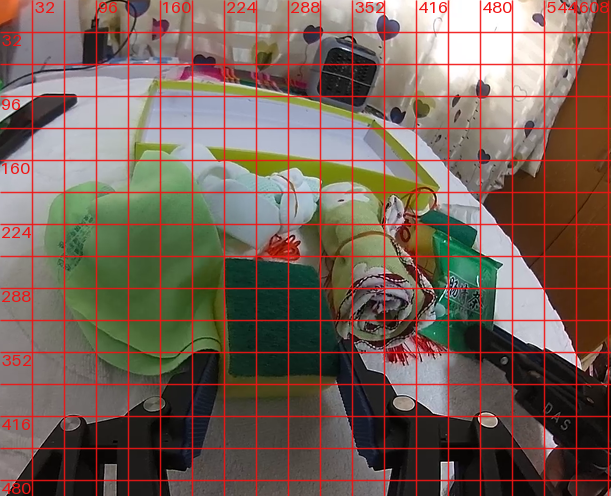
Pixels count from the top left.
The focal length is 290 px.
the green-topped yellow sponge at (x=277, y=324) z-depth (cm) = 11.1
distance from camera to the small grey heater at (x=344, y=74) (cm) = 45.1
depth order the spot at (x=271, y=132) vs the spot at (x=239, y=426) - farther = spot at (x=271, y=132)
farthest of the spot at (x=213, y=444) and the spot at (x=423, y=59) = spot at (x=423, y=59)
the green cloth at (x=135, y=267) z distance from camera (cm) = 10.2
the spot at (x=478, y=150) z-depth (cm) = 82.6
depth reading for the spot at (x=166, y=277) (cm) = 10.9
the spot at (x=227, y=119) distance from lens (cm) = 28.3
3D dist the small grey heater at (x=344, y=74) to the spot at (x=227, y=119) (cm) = 28.3
